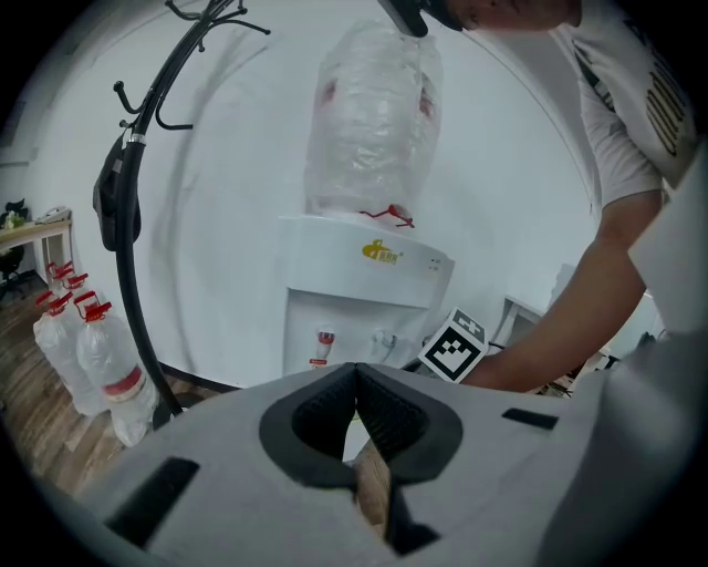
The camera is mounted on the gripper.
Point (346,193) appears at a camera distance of 10.7 in.
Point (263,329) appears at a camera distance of 19.1 in.
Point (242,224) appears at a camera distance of 14.6 in.
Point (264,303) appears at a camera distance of 18.0 in.
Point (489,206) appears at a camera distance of 19.0 in.
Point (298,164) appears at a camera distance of 13.4 in.
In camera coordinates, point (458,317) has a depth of 8.5 in.
